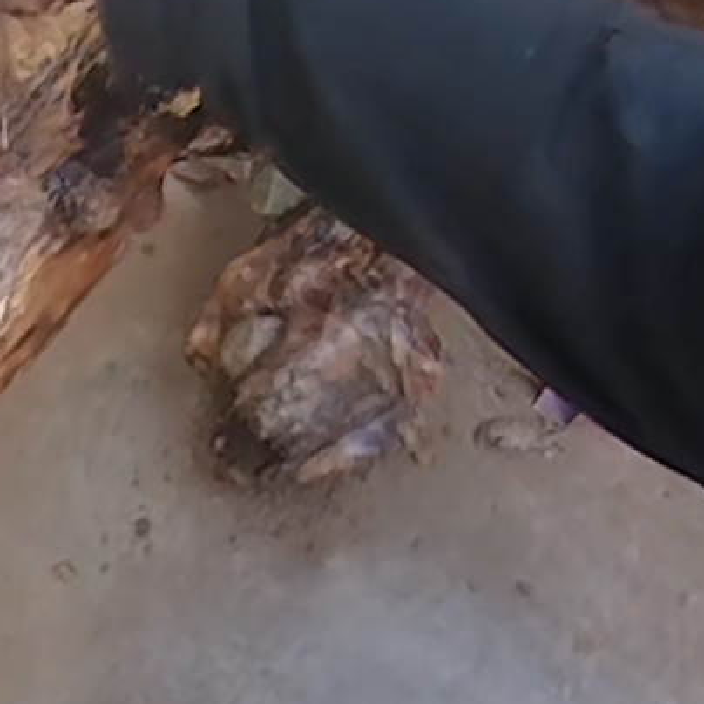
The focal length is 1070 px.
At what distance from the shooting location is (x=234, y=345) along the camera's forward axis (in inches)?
33.94

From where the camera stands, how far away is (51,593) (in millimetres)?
811

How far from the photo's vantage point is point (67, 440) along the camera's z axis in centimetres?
90.6

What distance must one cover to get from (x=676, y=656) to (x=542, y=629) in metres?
0.112

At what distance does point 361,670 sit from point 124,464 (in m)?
0.248

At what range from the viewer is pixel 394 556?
87.8 cm

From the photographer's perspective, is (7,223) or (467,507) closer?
(7,223)

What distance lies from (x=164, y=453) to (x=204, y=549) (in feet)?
0.355

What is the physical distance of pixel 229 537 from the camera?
848mm

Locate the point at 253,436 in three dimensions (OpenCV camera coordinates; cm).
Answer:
(-8.0, 6.7, 87.6)

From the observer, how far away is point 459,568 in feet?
2.945

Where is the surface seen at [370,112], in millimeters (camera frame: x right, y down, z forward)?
(6, -72, 316)

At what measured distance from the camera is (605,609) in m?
0.911

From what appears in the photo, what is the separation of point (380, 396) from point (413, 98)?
1.927 ft

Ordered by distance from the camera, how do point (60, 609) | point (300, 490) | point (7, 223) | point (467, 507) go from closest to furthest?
point (7, 223) → point (60, 609) → point (300, 490) → point (467, 507)

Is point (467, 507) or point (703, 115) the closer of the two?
point (703, 115)

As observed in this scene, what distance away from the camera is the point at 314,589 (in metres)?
0.837

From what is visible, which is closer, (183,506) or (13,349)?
(13,349)

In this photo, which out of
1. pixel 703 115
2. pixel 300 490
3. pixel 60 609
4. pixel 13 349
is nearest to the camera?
pixel 703 115

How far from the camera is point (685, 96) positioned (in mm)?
312

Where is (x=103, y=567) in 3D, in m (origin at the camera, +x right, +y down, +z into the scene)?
(-0.191, 0.163, 0.831)

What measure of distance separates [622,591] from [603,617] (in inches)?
1.31

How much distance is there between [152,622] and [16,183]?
46.5cm
